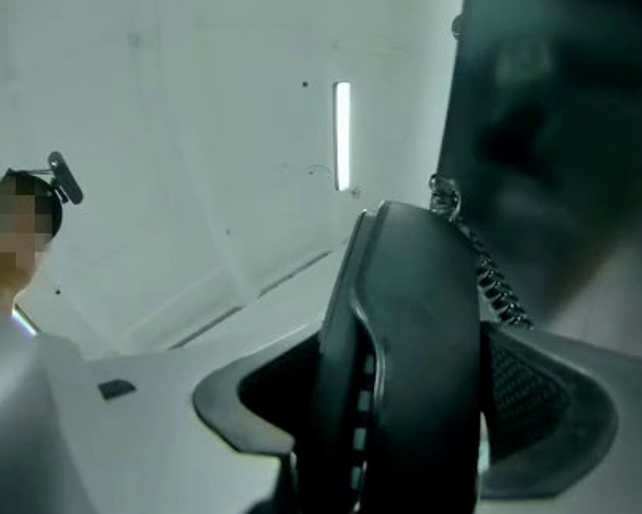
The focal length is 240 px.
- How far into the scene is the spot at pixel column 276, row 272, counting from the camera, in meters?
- 3.442m
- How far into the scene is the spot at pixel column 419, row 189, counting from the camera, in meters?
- 3.422m
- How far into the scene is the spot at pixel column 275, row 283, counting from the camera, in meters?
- 3.480m
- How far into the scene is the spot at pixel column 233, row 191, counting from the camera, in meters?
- 2.431m
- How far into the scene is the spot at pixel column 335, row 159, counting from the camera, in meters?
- 2.348m
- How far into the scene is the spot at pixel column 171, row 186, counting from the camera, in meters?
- 2.016m
